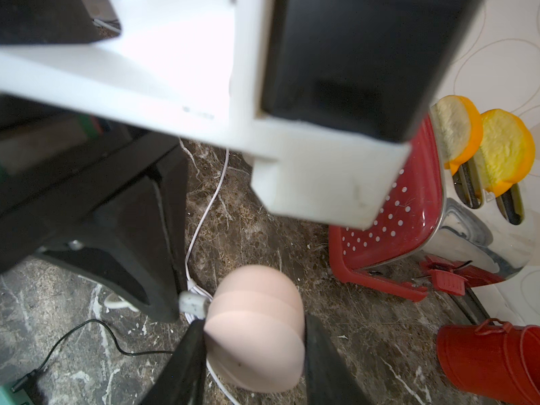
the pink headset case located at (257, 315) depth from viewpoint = 3.2 inches.
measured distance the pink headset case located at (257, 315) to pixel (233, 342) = 0.5 inches.
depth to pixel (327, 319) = 14.3 inches.
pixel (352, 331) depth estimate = 14.5 inches.
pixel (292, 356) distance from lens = 3.4 inches.
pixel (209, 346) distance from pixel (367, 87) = 3.7 inches.
